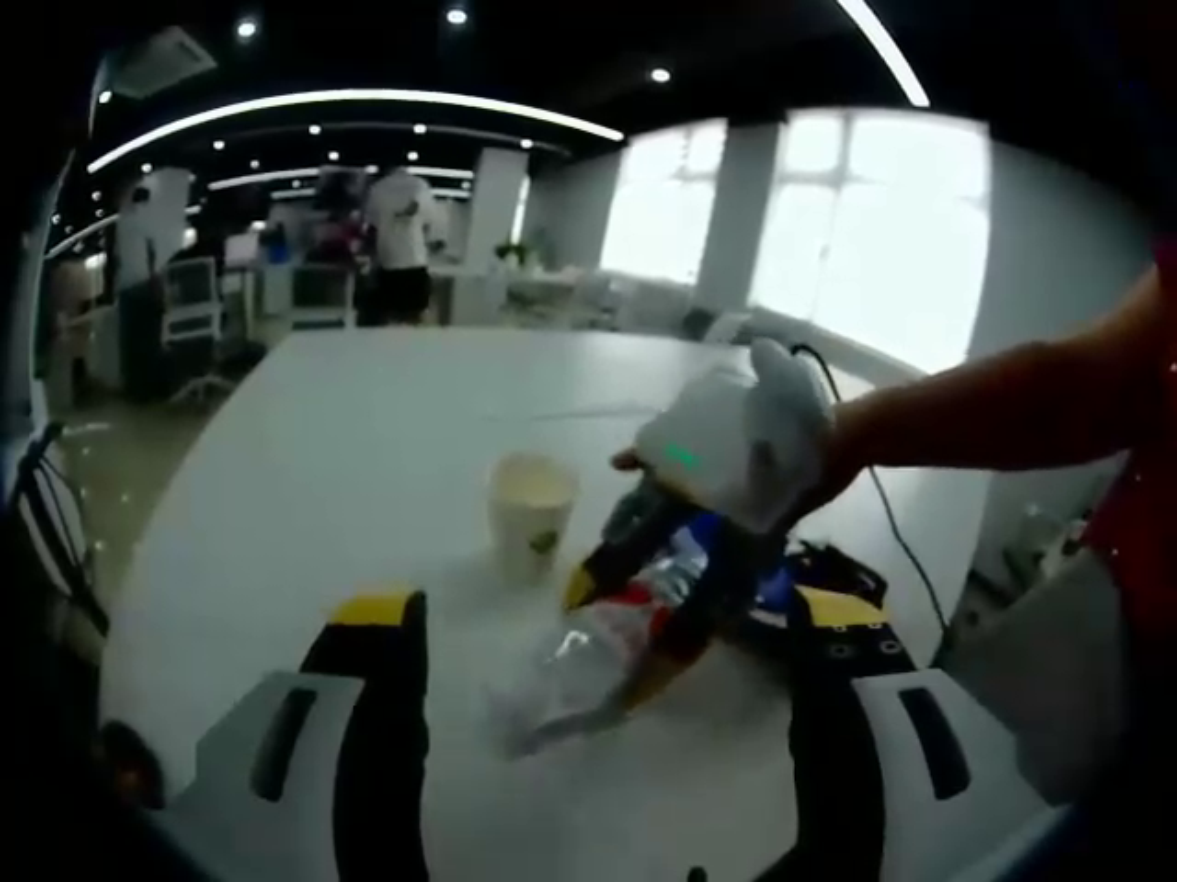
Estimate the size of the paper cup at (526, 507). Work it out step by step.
Physical size ≈ 9.7 cm
Edges: (505, 573), (544, 456)
Size in the image = √((544 − 505)² + (573 − 456)²) = 123 px
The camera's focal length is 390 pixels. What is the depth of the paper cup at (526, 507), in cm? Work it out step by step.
Distance = focal length × physical size ÷ size in the image = 390 × 9.7 ÷ 123 = 30.8 cm
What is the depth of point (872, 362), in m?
2.044
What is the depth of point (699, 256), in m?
3.278
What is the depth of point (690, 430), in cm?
15.3
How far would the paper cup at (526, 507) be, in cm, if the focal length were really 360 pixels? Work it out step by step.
Distance = focal length × physical size ÷ size in the image = 360 × 9.7 ÷ 123 = 28.4 cm
